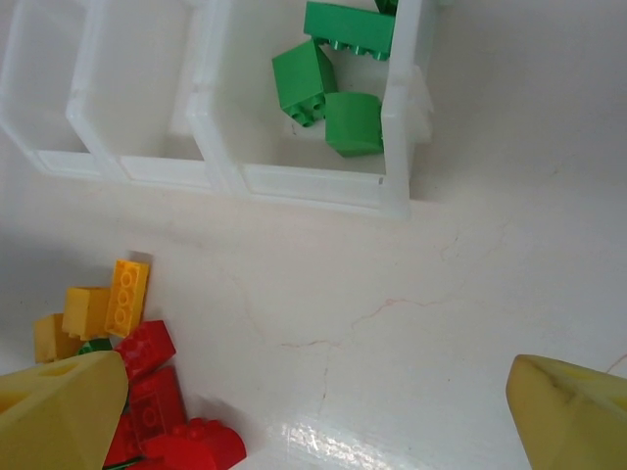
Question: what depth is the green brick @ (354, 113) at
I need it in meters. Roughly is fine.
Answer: Approximately 0.23 meters.

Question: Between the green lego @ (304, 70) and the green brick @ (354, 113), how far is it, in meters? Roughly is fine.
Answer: Approximately 0.04 meters.

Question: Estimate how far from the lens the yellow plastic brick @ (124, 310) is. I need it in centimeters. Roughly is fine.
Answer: Approximately 33 centimeters.

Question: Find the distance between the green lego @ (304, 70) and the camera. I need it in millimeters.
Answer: Approximately 243 millimeters.

